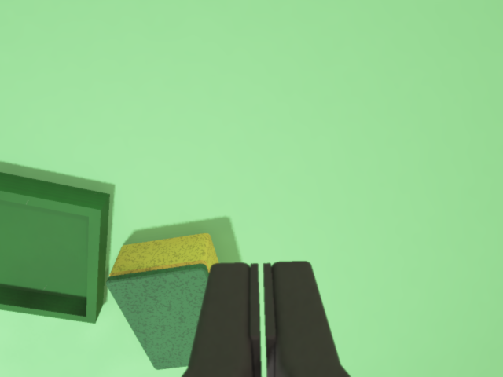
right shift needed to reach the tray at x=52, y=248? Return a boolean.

False

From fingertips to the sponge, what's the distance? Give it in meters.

0.165 m.

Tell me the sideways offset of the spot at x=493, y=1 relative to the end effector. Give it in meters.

Right 0.117 m.

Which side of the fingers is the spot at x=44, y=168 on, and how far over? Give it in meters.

Left 0.132 m.

